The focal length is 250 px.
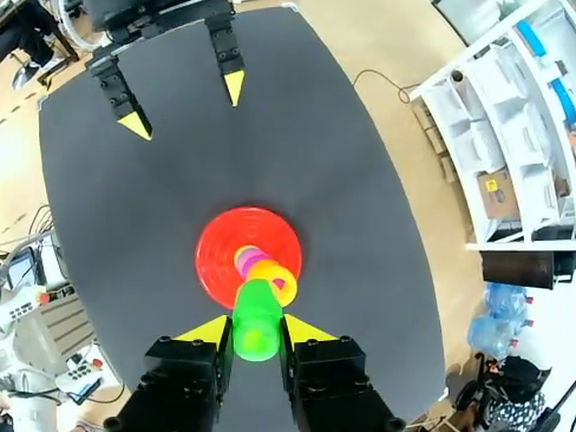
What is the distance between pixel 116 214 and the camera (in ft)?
1.176

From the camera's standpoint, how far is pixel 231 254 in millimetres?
377

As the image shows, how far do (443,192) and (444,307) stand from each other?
731 millimetres

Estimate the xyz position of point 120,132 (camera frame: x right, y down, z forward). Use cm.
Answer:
(-30.4, -16.1, 37.0)

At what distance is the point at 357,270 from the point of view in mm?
443

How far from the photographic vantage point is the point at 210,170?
402 millimetres

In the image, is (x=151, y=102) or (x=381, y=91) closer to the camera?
(x=151, y=102)

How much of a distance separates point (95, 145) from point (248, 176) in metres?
0.309

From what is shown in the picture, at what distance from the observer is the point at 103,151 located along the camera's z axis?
35.9 cm

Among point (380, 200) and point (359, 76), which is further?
point (359, 76)

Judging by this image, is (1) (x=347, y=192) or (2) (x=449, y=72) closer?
(1) (x=347, y=192)

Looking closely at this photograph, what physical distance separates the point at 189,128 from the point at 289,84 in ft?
0.695

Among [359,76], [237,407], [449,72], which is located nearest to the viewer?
[237,407]

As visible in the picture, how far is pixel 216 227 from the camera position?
0.378 meters

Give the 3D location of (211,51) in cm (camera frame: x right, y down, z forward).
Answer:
(-14.8, -34.6, 41.9)

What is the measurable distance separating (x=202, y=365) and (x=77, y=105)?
575 mm

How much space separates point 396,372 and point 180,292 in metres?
0.493

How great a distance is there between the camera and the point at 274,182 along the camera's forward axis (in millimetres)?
424

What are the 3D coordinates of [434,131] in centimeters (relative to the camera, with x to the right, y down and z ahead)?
(94.3, -54.2, 132.7)

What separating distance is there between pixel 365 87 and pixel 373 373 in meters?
1.442

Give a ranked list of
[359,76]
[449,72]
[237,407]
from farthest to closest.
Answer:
[359,76] > [449,72] > [237,407]

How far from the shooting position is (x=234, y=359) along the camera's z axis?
38.0cm

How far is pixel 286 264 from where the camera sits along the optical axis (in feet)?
1.293
